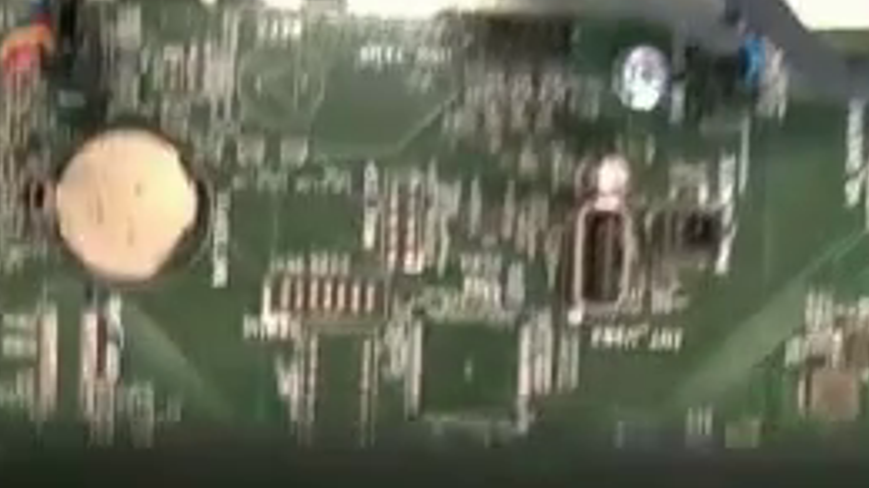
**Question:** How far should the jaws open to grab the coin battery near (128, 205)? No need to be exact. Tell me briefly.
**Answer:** Around 2 cm across.

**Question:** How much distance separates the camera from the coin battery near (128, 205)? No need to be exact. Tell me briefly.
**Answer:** Maybe 18 cm.

